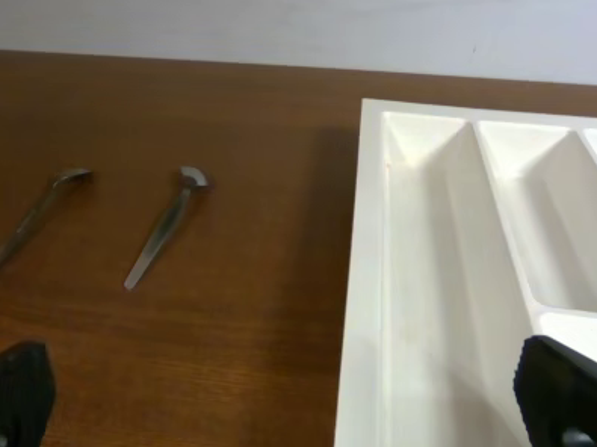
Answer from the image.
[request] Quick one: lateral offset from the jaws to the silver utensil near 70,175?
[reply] 0.187 metres to the left.
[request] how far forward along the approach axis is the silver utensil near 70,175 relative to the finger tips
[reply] ~0.308 metres.
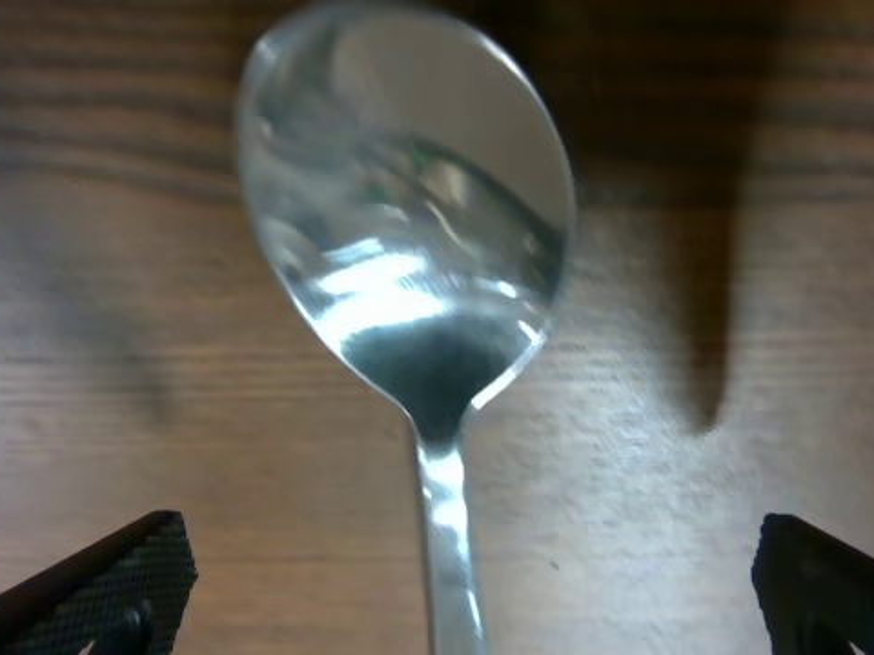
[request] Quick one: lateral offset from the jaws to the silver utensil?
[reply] 0.007 metres to the left.
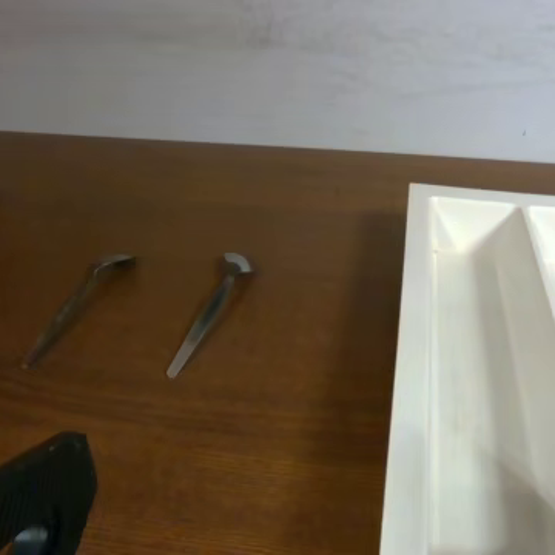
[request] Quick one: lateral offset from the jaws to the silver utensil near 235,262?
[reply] 0.083 metres to the left.
